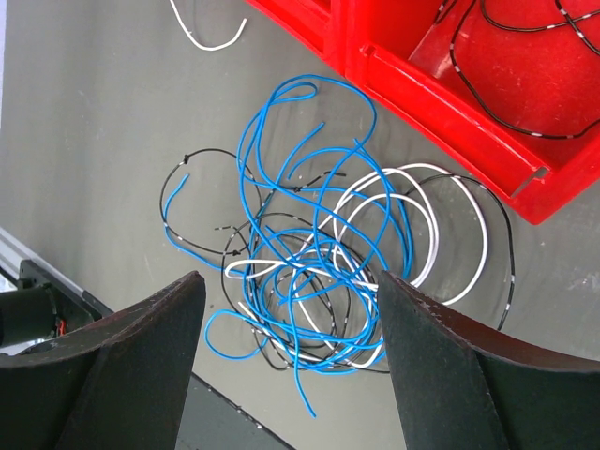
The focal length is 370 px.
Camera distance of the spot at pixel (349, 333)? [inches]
9.4 inches

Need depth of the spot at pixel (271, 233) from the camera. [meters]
0.268 meters

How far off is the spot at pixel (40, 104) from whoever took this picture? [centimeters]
46.9 centimeters

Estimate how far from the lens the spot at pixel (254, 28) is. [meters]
0.270 meters

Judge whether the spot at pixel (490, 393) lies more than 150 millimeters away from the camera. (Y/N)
N

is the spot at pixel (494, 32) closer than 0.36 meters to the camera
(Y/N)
Y

